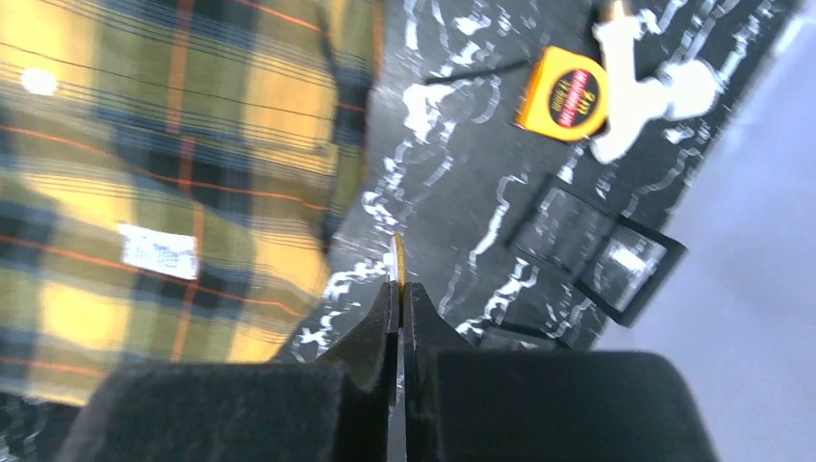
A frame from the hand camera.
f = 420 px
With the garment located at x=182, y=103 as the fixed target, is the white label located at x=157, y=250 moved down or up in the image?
up
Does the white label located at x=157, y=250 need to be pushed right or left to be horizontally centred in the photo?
right
